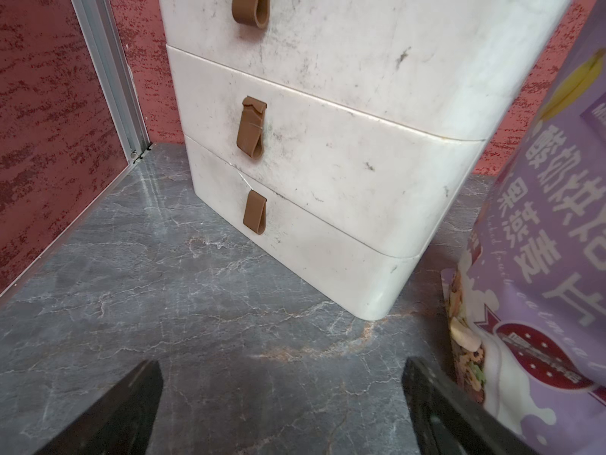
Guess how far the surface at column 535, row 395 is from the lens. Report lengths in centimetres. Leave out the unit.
13.5
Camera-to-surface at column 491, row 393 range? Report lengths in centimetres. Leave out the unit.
15.6
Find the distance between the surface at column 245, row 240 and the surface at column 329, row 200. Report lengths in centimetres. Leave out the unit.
12.7
